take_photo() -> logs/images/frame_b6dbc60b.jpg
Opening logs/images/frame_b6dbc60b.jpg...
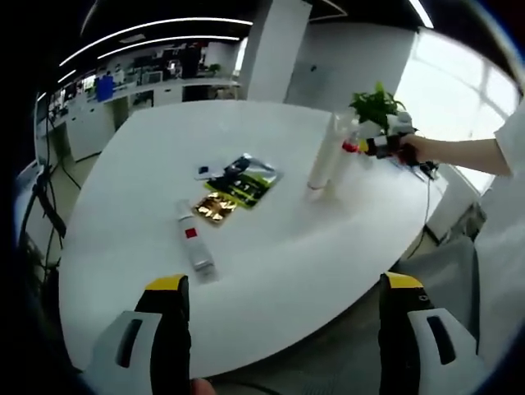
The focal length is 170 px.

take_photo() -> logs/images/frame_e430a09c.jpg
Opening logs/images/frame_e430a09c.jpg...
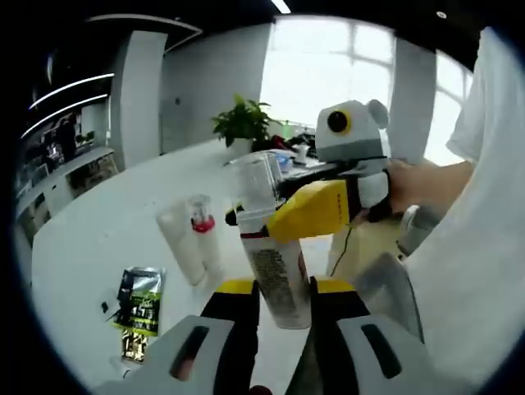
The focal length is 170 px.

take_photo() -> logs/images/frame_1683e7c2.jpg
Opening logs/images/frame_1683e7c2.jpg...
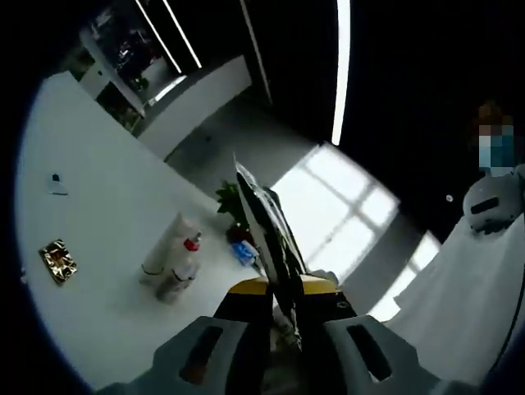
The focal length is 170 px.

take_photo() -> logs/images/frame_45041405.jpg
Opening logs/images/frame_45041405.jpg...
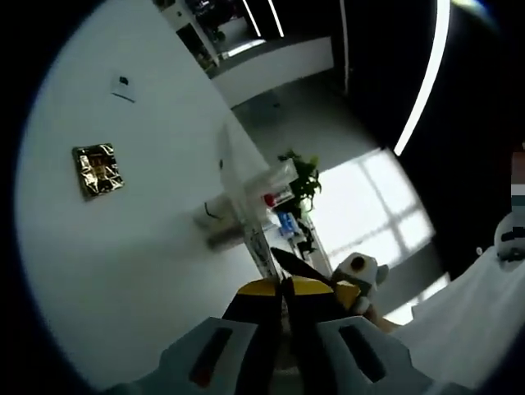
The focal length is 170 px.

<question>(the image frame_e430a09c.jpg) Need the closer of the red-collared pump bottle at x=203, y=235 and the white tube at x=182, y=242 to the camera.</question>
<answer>The white tube.</answer>
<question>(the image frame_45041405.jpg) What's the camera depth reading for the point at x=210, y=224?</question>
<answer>Approximately 0.292 m.</answer>
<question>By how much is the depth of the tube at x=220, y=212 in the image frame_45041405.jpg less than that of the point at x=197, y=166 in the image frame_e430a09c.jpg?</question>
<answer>0.563 m.</answer>
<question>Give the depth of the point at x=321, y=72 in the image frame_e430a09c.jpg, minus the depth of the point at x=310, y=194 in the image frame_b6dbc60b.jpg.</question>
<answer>1.297 m.</answer>
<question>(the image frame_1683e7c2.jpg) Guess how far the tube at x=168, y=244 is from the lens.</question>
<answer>Approximately 0.242 m.</answer>
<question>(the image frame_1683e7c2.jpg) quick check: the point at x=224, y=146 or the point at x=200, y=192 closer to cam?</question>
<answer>The point at x=200, y=192.</answer>
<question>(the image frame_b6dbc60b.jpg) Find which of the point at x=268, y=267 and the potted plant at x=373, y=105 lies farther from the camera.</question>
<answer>The potted plant at x=373, y=105.</answer>
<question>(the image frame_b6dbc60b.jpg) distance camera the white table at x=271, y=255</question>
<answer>Approximately 0.247 m.</answer>
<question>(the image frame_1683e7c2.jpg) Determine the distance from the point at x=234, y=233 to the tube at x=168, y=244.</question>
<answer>Approximately 0.907 m.</answer>
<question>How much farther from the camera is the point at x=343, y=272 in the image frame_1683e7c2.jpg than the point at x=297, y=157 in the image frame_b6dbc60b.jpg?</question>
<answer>1.657 m.</answer>
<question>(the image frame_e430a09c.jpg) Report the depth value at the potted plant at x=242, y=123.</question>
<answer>Approximately 0.820 m.</answer>
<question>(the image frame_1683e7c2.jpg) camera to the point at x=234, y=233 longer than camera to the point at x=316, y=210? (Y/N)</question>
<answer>N.</answer>
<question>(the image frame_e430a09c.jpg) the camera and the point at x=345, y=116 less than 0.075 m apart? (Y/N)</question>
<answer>N.</answer>
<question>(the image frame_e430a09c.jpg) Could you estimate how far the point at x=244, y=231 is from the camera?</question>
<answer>Approximately 0.084 m.</answer>
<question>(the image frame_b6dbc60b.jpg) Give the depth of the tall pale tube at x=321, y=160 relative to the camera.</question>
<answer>Approximately 0.298 m.</answer>
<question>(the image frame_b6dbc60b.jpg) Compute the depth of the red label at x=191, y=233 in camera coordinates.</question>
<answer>Approximately 0.209 m.</answer>
